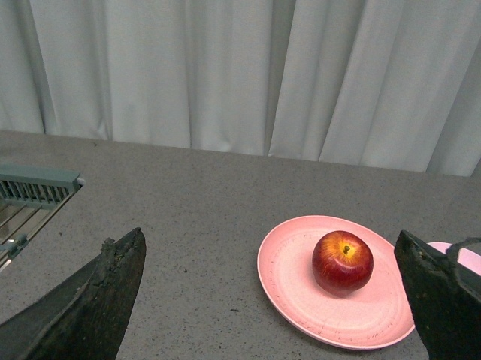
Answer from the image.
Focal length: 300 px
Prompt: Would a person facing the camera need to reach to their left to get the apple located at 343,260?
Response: Yes

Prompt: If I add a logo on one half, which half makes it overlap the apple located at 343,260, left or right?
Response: Right

